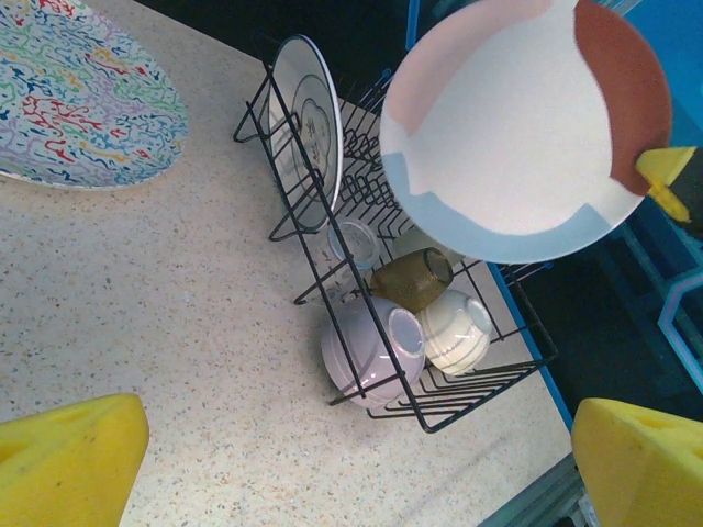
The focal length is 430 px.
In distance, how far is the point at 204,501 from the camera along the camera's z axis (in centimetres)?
30.6

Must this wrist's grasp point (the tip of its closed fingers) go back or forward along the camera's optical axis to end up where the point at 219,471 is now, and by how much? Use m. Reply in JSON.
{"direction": "forward", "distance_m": 0.229}

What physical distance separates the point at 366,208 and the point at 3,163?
444 millimetres

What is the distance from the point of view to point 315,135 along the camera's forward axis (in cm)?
45.8

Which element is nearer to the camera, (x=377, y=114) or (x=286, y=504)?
(x=286, y=504)

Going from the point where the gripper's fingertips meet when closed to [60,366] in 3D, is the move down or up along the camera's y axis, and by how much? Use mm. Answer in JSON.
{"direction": "down", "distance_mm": 36}

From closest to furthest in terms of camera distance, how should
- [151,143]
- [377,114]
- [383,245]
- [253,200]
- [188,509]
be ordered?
[188,509], [151,143], [253,200], [383,245], [377,114]

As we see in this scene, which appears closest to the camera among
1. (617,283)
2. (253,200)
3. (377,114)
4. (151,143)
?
(151,143)

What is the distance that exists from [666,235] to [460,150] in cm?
52.6

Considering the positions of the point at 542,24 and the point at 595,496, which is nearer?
the point at 595,496

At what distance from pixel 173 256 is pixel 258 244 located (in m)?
0.103

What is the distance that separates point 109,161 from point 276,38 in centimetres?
38.7

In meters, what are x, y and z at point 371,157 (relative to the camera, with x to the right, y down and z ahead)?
(0.036, -0.184, 0.748)

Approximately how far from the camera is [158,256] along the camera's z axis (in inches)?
14.97

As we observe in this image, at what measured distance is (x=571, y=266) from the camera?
821 mm

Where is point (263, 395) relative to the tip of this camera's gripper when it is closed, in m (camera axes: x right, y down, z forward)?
(-0.080, 0.084, 0.287)

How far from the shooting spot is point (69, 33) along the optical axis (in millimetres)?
425

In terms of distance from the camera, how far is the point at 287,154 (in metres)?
0.527

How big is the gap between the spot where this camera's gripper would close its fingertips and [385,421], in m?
0.397

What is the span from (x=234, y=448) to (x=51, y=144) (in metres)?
0.293

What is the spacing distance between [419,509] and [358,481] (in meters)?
0.083

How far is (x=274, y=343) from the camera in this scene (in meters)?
0.418

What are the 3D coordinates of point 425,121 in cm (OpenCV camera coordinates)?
(7.4, -14.0, 42.3)

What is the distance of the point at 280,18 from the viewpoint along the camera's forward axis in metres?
0.627

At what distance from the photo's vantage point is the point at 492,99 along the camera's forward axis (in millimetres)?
399

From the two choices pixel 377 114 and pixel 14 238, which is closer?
pixel 14 238

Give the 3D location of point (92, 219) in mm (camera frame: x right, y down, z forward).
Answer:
(-217, -37, 356)
